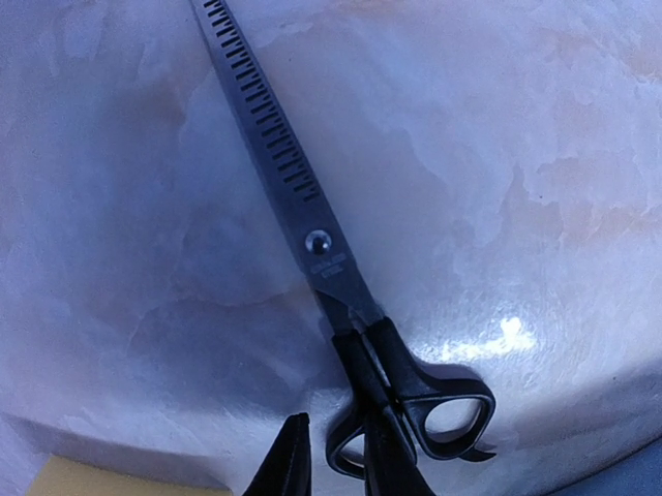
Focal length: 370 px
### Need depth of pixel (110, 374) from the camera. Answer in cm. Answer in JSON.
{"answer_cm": 9.4}

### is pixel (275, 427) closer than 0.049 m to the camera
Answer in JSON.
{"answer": false}

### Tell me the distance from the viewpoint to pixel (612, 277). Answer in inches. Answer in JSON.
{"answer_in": 3.7}

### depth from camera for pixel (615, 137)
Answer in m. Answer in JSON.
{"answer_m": 0.080}

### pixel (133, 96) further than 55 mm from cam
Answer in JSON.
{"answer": true}

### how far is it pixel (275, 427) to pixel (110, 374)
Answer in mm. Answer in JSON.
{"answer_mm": 54}

